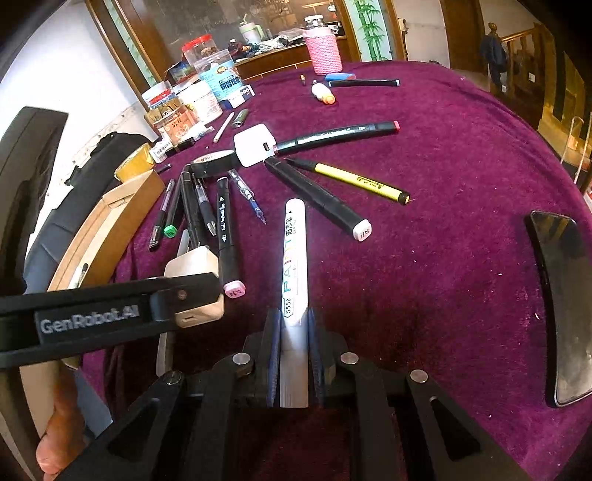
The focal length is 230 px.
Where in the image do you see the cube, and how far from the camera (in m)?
[196, 266], 0.146 m

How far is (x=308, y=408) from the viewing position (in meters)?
0.098

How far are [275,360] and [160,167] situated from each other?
18.41 inches

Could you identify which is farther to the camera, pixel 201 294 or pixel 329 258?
pixel 329 258

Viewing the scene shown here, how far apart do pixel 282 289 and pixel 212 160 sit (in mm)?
179

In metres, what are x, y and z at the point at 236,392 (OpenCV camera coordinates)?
(-0.019, 0.046, 0.064)

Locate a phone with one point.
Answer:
(559, 303)

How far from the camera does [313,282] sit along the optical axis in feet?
0.465

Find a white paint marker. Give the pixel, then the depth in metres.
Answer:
(294,252), 0.145 metres

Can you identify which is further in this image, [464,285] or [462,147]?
[462,147]

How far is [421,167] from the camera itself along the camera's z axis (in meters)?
0.173

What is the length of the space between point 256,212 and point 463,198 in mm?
176

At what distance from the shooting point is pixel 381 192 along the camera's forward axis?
163mm

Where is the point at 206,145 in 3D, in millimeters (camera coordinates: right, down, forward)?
(-156, -199, 357)

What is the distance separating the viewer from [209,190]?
0.792 ft

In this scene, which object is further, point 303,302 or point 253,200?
point 253,200

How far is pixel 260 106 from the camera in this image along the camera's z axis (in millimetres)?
405

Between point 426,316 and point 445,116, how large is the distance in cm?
28.3

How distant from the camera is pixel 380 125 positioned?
0.208 meters

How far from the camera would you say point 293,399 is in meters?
0.094
